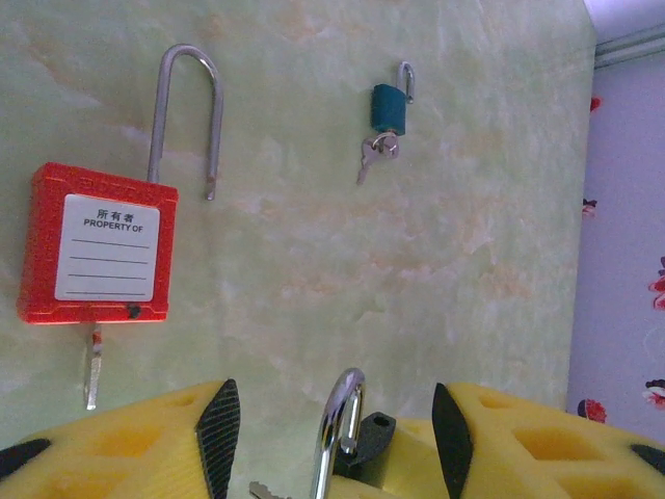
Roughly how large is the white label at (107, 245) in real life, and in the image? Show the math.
Real size ≈ 2.9 cm
Edges: (103, 299), (112, 202)
Size in pixels = √((112 - 103)² + (299 - 202)²) = 97 px
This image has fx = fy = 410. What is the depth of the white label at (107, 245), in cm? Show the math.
Distance = focal length · real size / size in pixels = 410 · 2.9 / 97 = 12.3 cm
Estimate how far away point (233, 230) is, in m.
0.18
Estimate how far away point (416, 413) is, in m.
0.28
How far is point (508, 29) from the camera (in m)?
0.38
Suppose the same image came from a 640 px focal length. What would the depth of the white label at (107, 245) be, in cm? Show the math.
Distance = focal length · real size / size in pixels = 640 · 2.9 / 97 = 19.1 cm
